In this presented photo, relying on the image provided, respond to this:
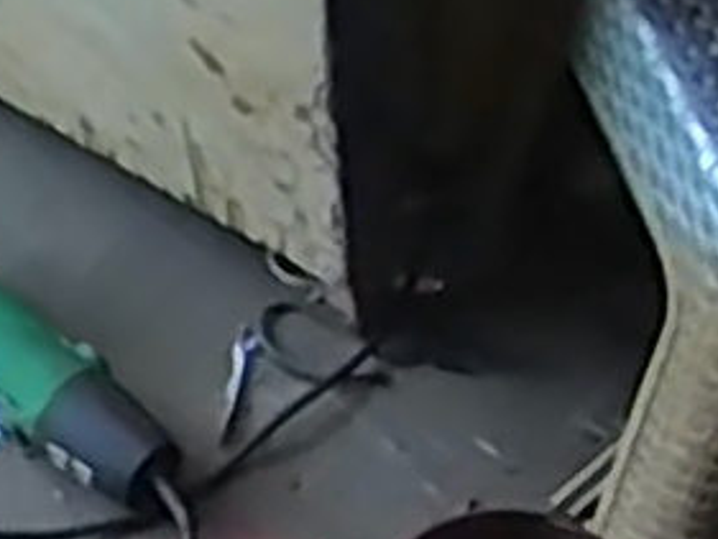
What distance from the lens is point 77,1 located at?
97.3 cm

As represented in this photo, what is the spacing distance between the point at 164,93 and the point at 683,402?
34.3 cm

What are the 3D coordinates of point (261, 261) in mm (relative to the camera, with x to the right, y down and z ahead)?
(-60, -4, 1085)

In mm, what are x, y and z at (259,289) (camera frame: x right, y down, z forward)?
(-62, 13, 1094)

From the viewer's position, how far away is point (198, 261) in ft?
3.626

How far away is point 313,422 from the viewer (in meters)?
1.039

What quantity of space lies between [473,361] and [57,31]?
12.33 inches

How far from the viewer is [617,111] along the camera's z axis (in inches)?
34.23

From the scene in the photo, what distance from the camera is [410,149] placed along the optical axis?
3.521 feet

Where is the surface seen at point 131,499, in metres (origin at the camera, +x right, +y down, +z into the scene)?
(-0.127, 0.128, 0.970)

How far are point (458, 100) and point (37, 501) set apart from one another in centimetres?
34.1

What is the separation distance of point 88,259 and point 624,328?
1.131 ft

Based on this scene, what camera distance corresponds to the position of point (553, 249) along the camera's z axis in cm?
107.1

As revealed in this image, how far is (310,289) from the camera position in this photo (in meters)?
1.079

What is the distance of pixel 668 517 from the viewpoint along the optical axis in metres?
0.900

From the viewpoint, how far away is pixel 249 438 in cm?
104.1
